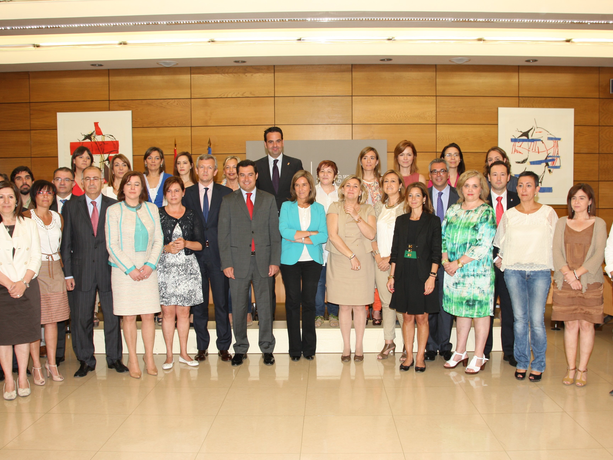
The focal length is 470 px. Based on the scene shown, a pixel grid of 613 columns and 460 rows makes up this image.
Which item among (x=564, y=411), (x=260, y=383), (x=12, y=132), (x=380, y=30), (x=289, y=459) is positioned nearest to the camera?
(x=289, y=459)

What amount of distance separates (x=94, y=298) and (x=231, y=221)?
1409 millimetres

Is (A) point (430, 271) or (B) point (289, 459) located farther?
(A) point (430, 271)

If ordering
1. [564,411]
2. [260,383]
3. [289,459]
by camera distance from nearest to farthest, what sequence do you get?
[289,459]
[564,411]
[260,383]

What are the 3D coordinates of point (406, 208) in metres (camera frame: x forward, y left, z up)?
(4.21, -0.91, 0.20)

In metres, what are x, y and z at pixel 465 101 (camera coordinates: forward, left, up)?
(7.67, -2.65, 2.14)

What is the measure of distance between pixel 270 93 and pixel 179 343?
4660mm

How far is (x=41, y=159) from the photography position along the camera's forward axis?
8.06 meters

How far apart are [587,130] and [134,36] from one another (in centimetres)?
745

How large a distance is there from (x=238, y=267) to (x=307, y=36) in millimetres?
4247

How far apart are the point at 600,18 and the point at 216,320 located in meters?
5.78

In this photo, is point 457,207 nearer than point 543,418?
No

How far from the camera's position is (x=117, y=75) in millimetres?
7868

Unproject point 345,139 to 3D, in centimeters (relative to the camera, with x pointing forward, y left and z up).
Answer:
(765, -65, 149)

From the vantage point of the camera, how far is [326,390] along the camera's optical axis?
378cm

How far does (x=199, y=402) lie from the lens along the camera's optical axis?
3.60 meters

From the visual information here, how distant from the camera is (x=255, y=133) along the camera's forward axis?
7.76 m

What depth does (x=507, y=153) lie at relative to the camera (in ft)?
25.1

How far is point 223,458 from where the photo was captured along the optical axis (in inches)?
109

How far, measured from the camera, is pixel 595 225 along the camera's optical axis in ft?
12.0

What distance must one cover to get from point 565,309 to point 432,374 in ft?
4.05

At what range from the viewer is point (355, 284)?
14.1 ft

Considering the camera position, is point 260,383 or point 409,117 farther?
point 409,117
